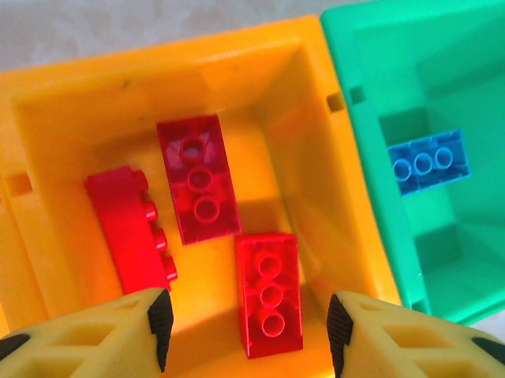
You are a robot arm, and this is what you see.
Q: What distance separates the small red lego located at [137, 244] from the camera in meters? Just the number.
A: 0.14
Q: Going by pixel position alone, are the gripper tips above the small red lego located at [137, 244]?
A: no
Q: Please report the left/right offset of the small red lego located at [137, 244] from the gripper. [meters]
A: 0.05 left
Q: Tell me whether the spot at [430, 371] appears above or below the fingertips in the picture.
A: below
